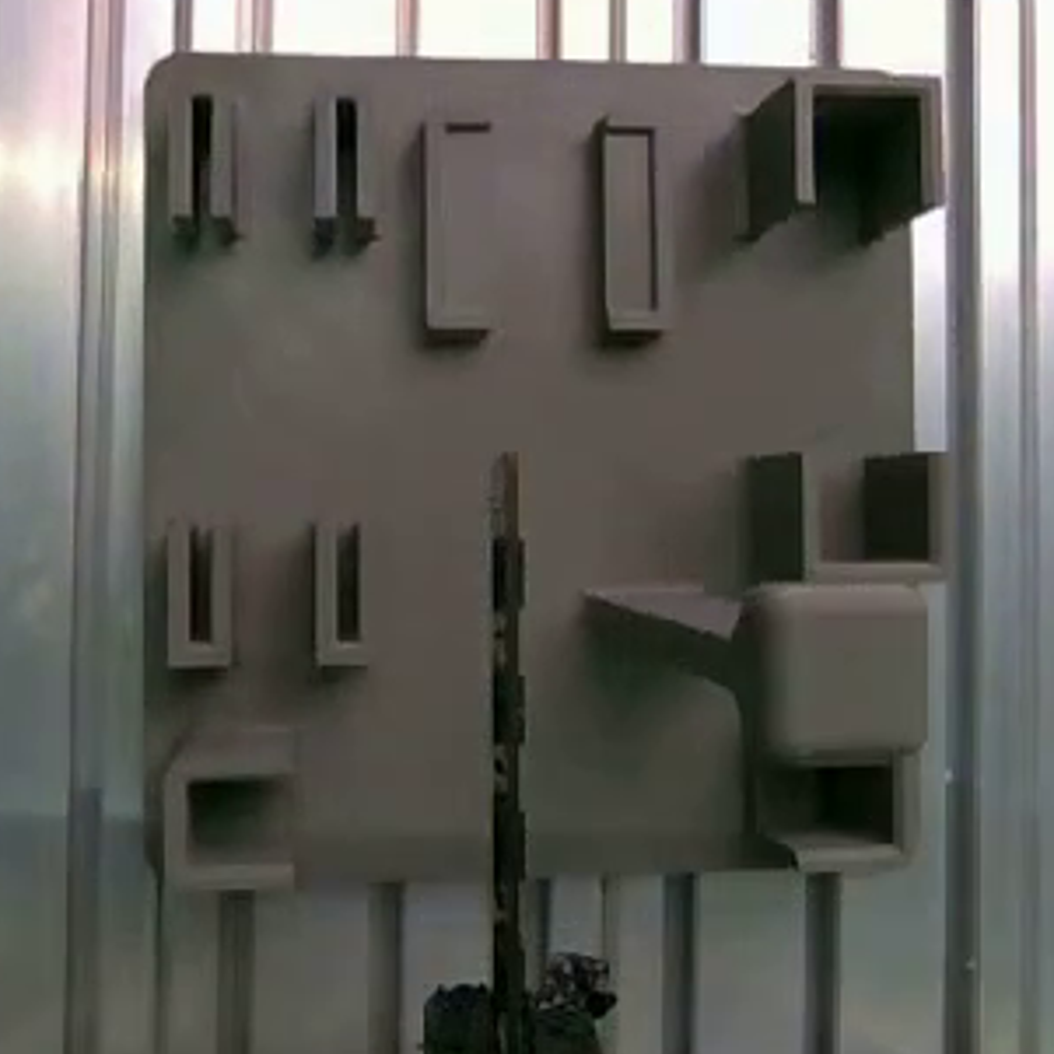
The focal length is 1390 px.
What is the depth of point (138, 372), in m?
0.36
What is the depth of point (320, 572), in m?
0.34
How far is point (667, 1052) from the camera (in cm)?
37.5
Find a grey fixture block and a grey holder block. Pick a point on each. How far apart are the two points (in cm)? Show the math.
Grey fixture block: at (498, 257), depth ≈ 36.8 cm
Grey holder block: at (232, 782), depth ≈ 34.5 cm
Gap in the image plane ≈ 15.0 cm
Depth gap = 36.8 − 34.5 = 2.3 cm
Total distance = √(gap in the image plane² + depth gap²) = √(15.0² + 2.3²) = 15.2 cm
